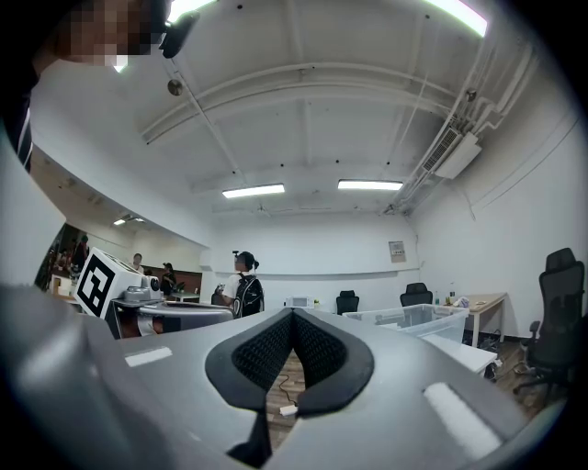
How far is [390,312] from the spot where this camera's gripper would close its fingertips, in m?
1.054

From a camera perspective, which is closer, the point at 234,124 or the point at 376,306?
the point at 234,124

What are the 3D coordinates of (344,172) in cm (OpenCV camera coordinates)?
(105.2, -135.2, 259.9)

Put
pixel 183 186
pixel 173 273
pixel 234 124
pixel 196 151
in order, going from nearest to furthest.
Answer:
pixel 234 124
pixel 196 151
pixel 183 186
pixel 173 273

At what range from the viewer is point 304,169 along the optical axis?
260.9 centimetres

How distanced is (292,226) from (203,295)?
3150mm

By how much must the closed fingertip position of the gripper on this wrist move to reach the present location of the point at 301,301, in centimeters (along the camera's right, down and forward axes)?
(16.7, 119.2, 247.1)

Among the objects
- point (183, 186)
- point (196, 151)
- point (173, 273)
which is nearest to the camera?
point (196, 151)

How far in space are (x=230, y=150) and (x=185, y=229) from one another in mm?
1973

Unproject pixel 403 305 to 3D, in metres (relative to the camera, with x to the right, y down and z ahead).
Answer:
(1.691, 1.035, 1.681)

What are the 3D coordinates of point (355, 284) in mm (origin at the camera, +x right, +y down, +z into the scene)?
(1462, 1100, 3064)

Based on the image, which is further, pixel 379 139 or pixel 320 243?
pixel 320 243

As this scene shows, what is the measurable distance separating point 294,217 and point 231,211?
1.720 meters

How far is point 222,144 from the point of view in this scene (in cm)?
159.7

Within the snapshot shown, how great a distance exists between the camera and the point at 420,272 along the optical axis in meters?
2.778

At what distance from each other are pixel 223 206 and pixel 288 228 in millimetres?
1944

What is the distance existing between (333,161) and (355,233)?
1.855 meters

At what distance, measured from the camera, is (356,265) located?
10.303ft

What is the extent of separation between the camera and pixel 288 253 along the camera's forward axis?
3452 mm

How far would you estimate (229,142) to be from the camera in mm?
2024

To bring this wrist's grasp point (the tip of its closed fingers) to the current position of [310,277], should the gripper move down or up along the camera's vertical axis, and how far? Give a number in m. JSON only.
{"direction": "down", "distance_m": 0.907}

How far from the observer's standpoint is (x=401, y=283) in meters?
2.854

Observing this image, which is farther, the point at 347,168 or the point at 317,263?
the point at 317,263

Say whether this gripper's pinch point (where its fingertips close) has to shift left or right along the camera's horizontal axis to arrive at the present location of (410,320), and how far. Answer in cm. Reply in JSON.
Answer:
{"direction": "right", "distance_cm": 80.2}

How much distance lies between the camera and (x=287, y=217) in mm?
3762

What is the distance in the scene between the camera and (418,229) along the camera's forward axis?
9.532ft

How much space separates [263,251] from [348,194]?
258.8cm
